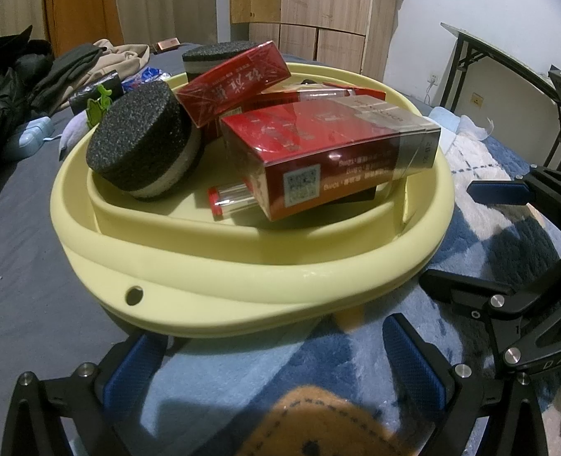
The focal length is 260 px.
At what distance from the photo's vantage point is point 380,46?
4.541 feet

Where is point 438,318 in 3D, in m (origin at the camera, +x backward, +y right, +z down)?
(-0.105, 0.080, 0.044)

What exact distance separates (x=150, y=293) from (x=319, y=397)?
0.075m

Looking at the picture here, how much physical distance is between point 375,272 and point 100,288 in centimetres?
9.9

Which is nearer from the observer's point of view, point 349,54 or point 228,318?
point 228,318

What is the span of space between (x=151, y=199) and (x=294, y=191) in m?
0.101

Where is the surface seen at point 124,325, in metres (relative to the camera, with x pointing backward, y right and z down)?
(-0.100, -0.076, 0.046)

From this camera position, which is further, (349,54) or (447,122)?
(349,54)

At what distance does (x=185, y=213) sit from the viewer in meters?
0.137

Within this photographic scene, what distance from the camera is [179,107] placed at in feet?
0.394

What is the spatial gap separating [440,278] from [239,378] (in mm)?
103

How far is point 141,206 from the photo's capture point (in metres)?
0.140

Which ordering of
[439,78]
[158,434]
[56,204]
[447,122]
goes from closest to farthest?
[158,434], [56,204], [447,122], [439,78]

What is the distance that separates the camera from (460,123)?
0.225 metres

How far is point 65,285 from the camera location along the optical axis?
11.0 centimetres

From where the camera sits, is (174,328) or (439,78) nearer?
(174,328)

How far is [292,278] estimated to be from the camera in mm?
75

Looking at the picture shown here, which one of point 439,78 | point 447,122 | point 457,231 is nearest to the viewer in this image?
point 457,231

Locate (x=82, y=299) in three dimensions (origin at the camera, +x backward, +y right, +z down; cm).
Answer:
(-10.6, -11.1, 3.8)

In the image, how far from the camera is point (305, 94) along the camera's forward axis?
0.425ft

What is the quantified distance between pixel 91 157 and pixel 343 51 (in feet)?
5.906

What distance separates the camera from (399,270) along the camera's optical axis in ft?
0.267

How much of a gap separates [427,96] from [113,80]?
2019 millimetres
